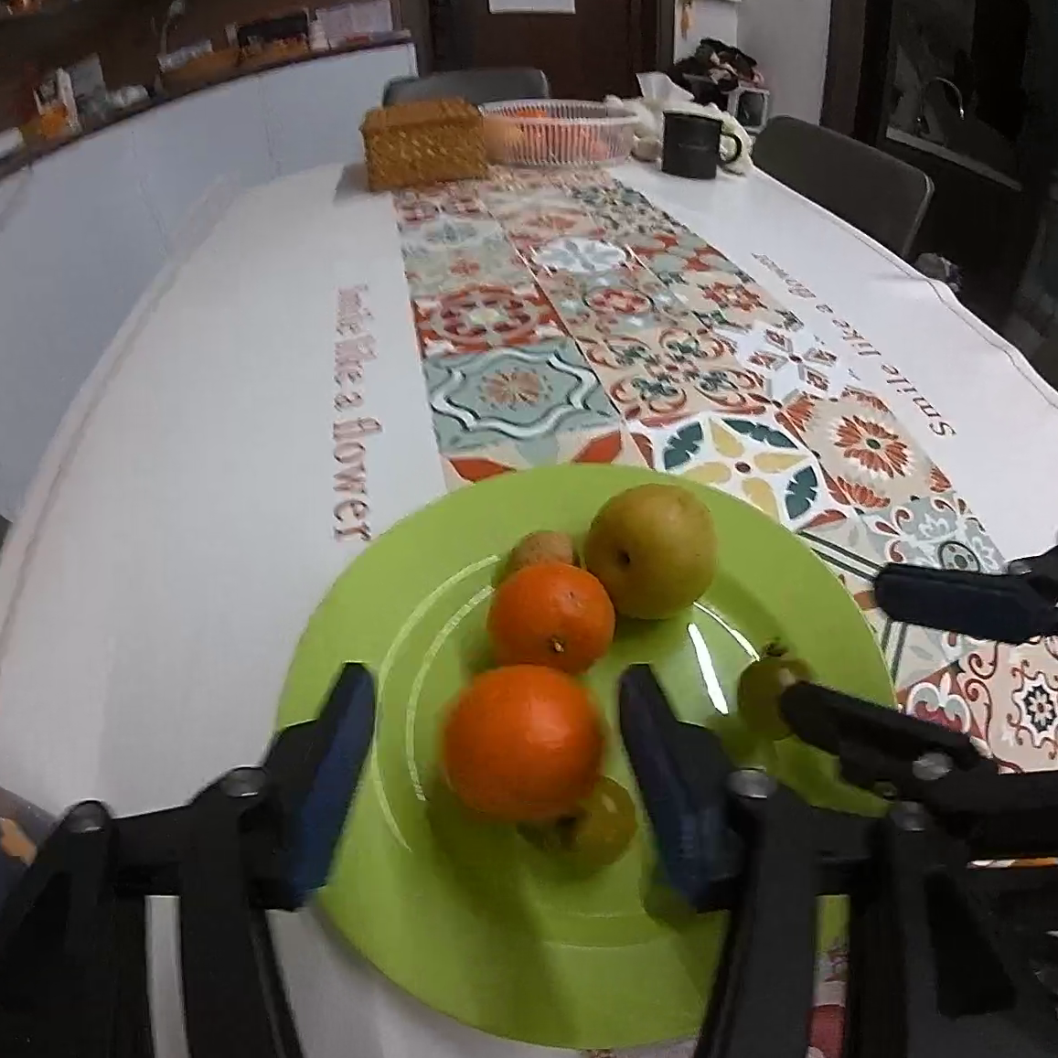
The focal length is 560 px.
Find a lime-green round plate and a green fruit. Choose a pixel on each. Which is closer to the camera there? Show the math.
Lime-green round plate: pixel (520, 945), depth ~ 13.1 cm
Green fruit: pixel (652, 541), depth ~ 17.9 cm
Compare the depths: 13.1 < 17.9
Answer: lime-green round plate
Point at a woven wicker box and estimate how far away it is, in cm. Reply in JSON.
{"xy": [413, 141], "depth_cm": 56.8}
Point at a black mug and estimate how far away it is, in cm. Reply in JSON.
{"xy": [693, 137], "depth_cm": 59.0}
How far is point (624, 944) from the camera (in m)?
0.131
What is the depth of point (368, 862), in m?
0.146
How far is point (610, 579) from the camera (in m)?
0.187
